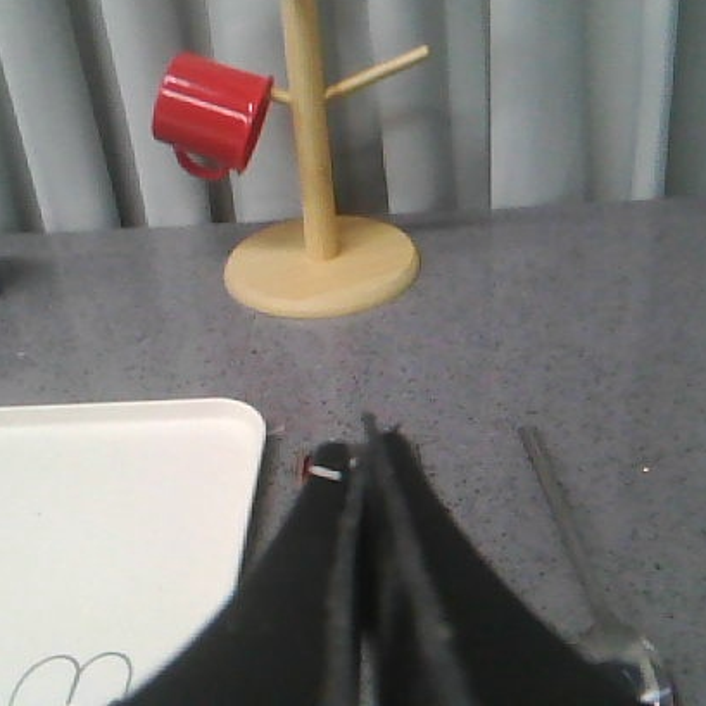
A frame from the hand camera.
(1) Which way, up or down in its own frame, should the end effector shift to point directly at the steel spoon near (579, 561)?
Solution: Down
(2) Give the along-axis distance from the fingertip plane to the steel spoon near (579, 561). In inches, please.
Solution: Around 8.6 inches
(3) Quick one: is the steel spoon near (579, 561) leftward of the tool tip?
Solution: Nope
